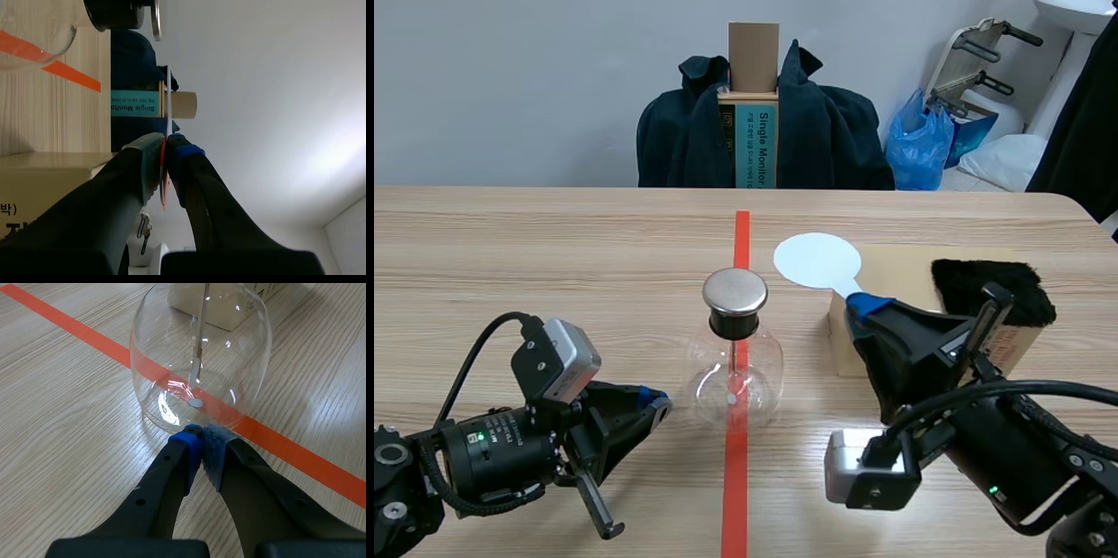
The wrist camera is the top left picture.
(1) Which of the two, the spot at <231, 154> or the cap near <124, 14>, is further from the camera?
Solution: The more distant is the spot at <231, 154>.
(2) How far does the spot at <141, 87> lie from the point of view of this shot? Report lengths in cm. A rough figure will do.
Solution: Looks like 57 cm.
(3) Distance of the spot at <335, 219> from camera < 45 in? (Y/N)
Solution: N
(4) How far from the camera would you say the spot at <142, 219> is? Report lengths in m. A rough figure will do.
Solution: Its depth is about 2.07 m.
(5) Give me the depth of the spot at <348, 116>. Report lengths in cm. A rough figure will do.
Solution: Somewhere near 118 cm.
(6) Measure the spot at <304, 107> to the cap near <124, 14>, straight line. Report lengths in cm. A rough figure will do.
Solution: They're about 122 cm apart.
